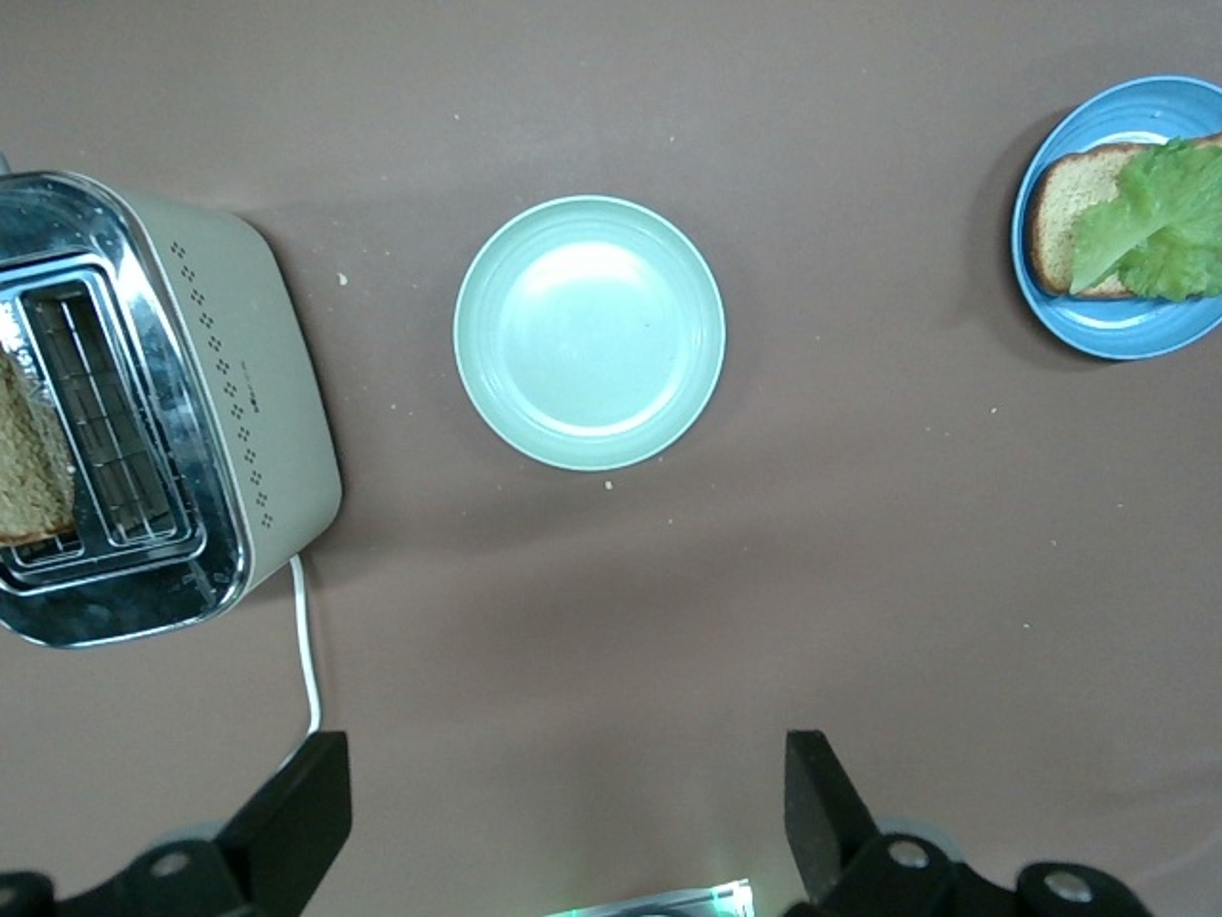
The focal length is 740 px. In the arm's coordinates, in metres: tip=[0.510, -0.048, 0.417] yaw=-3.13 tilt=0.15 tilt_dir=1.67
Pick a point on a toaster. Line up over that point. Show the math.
Toaster: at (149, 323)
Spot straight below the gripper: (595, 418)
Offset right in the image ≈ -0.225 m
Offset up in the image ≈ 0.087 m
Image right, in the arm's axes = (cos(yaw), sin(yaw)) = (cos(-3.13), sin(-3.13)) = (-1.000, -0.012)
Image up, in the arm's axes = (-sin(yaw), cos(yaw)) = (0.012, -1.000)
Move = offset right × image right + offset up × image up = -0.225 × (-1.000, -0.012) + 0.087 × (0.012, -1.000) = (0.226, -0.084) m
Goal = tip + move = (0.510, -0.048) + (0.226, -0.084) = (0.736, -0.132) m
Distance to move = √(0.226² + (-0.084)²) = 0.241 m
Lined up already (within 0.02 m)? 0.241 ≥ 0.02, so no
